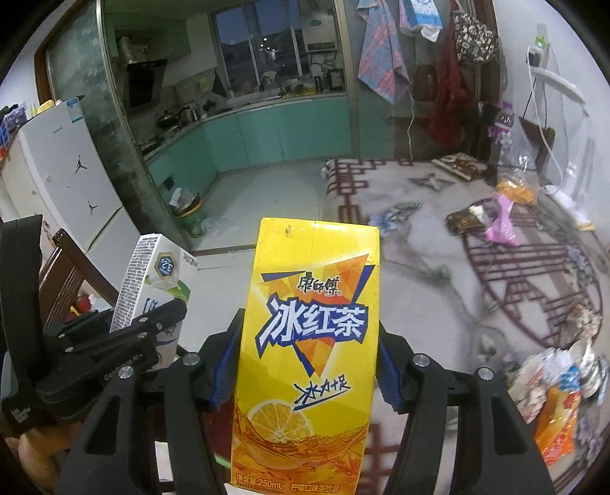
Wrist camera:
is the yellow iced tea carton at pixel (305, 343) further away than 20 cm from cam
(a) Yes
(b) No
(b) No
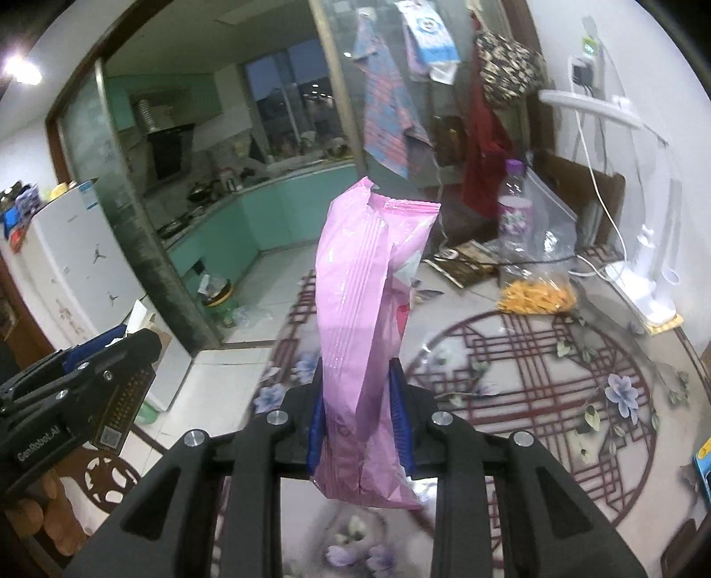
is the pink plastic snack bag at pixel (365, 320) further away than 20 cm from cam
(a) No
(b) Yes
(a) No
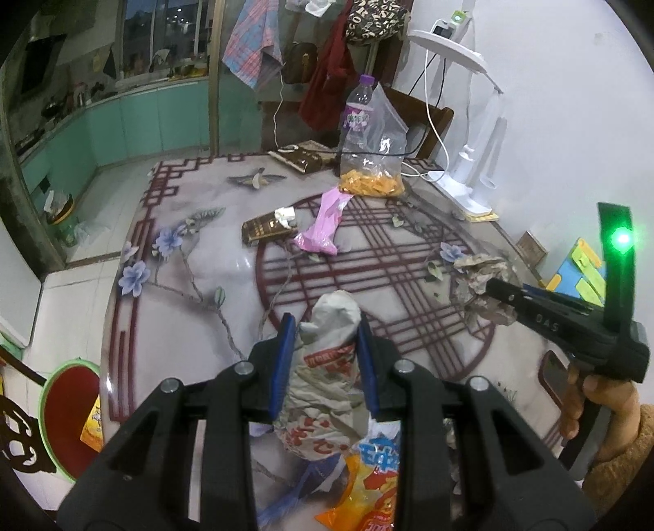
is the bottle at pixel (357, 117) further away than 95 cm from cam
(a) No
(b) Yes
(a) No
